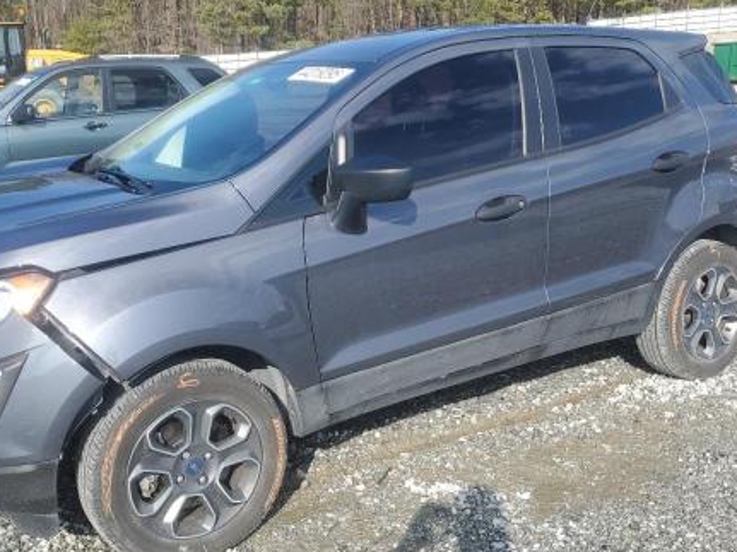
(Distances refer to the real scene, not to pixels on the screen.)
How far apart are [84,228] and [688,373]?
321cm

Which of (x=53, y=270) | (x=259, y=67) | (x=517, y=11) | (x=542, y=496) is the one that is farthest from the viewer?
(x=517, y=11)

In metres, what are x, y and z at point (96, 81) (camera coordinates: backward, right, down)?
(-8.98, -2.75, -1.97)

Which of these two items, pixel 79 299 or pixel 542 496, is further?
pixel 542 496

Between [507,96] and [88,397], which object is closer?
[88,397]

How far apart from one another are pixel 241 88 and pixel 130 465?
6.29 ft

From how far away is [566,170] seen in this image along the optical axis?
4.05m

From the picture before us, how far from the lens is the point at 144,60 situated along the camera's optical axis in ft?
30.7

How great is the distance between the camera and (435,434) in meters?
4.20

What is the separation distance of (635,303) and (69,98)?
21.1ft

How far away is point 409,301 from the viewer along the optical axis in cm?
361

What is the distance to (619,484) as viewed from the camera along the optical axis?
3.78 m

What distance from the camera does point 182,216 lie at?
123 inches

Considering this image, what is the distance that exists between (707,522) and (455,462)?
101 cm

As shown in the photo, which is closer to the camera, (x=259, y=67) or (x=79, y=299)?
(x=79, y=299)

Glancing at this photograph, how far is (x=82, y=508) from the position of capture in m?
3.25

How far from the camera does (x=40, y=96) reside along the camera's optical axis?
28.7 feet

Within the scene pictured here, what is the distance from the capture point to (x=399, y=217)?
354 centimetres

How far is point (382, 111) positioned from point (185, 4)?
6472 centimetres

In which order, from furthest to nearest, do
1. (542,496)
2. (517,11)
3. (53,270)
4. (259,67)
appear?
(517,11) > (259,67) > (542,496) > (53,270)

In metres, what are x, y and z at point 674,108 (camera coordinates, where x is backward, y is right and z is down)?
(-4.57, 1.50, -0.82)

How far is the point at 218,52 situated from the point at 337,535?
56.9 m

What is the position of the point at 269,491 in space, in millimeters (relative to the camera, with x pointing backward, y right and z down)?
(-3340, -371, 806)
